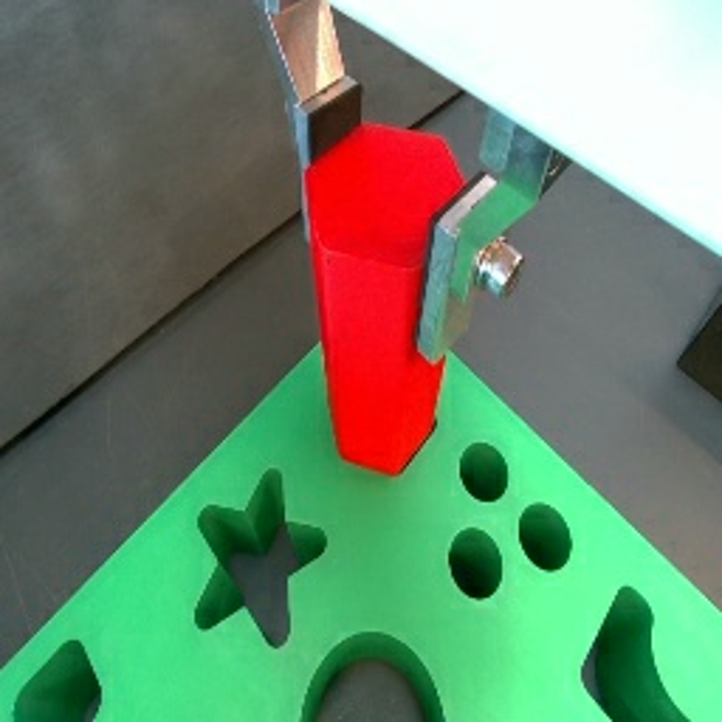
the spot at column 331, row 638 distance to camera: 17.1 cm
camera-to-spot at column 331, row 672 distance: 19.0 cm
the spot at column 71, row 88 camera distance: 26.4 cm
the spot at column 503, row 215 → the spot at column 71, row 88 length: 27.7 cm
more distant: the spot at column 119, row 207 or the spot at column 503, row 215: the spot at column 119, row 207
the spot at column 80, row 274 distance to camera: 27.7 cm
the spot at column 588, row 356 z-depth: 28.6 cm
